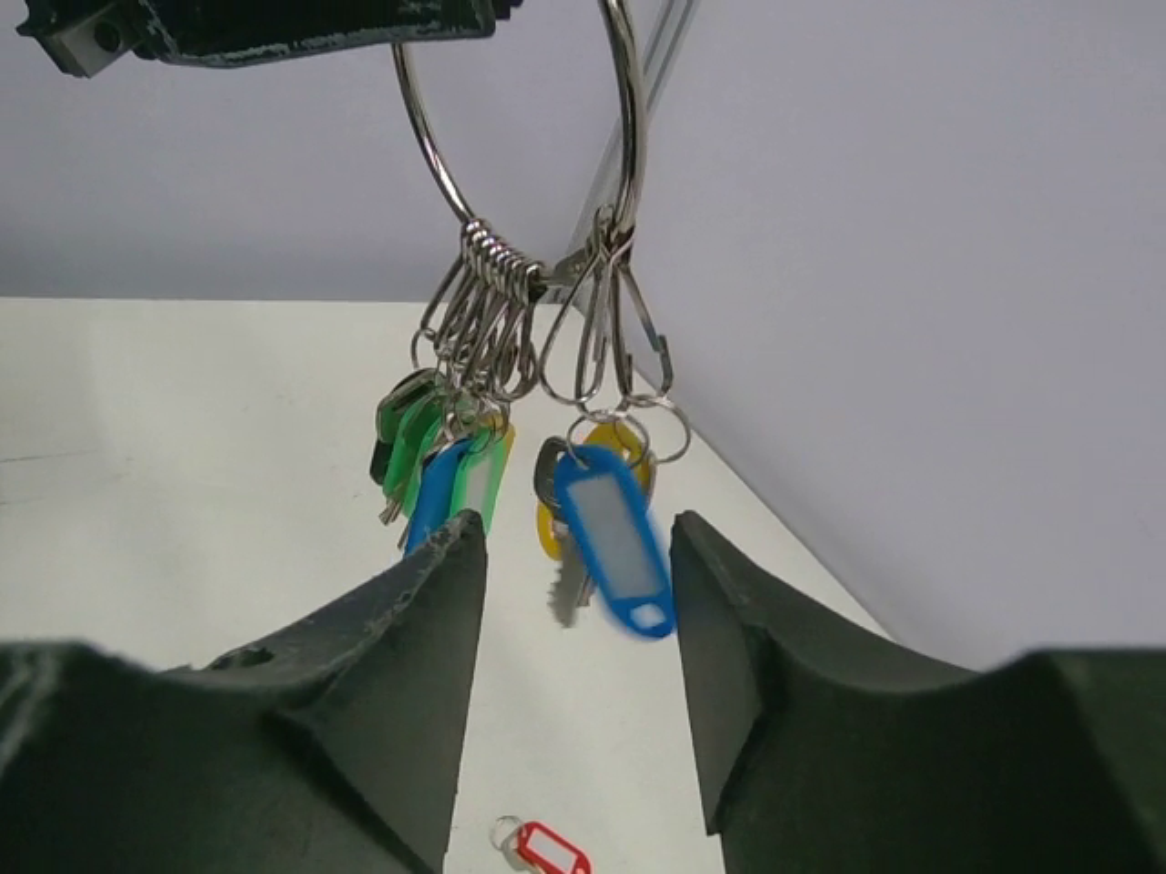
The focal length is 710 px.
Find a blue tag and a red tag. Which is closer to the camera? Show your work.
Blue tag: at (596, 490), depth: about 16.4 cm
Red tag: at (540, 847), depth: about 41.1 cm
Compare the depths: 16.4 < 41.1
Closer to the camera: blue tag
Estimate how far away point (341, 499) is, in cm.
56.7
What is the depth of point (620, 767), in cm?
47.3
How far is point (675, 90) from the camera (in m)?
0.861
